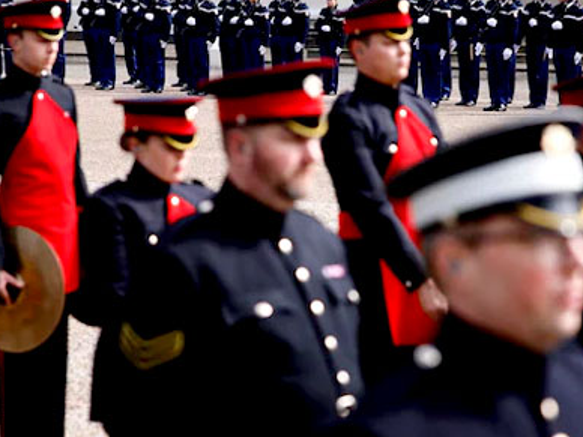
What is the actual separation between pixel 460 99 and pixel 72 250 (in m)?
19.3

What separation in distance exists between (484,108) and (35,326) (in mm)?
18175

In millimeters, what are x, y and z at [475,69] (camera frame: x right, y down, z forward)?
(2595, -2099, 24091)

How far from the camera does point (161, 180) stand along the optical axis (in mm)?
5653

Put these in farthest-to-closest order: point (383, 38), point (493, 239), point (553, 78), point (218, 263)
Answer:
point (553, 78), point (383, 38), point (218, 263), point (493, 239)

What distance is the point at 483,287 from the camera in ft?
8.89

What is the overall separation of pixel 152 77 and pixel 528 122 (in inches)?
994

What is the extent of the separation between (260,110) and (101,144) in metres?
14.7

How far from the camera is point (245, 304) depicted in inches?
157

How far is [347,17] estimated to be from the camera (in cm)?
612

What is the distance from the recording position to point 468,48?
24197 mm

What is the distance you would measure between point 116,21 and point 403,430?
26.7 metres

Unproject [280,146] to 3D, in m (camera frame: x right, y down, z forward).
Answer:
(-0.03, -0.17, 4.03)

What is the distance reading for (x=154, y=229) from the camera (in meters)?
5.67

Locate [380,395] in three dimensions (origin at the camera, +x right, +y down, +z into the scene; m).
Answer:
(0.15, 0.29, 2.83)

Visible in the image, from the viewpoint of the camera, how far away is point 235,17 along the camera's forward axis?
91.6 feet

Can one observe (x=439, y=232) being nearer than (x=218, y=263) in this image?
Yes

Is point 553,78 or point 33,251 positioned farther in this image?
point 553,78

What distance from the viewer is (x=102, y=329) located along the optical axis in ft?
18.2

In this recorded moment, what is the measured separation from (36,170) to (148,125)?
0.93 meters

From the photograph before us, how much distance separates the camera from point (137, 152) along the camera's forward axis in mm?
5634

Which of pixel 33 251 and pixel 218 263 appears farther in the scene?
pixel 33 251

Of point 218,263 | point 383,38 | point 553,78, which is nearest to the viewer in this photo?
point 218,263
